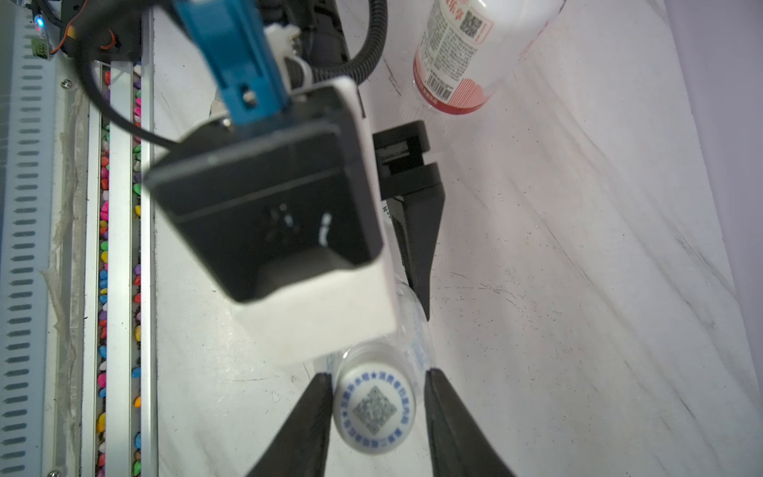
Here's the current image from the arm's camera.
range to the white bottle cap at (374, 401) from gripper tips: 0.5 cm.
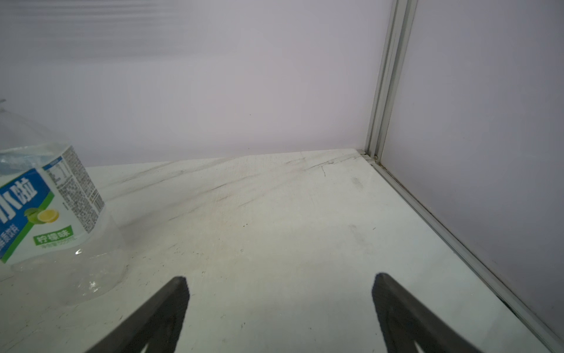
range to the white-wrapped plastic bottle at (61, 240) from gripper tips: 20.0 cm.
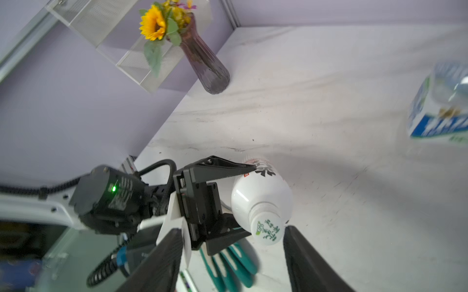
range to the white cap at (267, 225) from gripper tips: 6.1 cm.
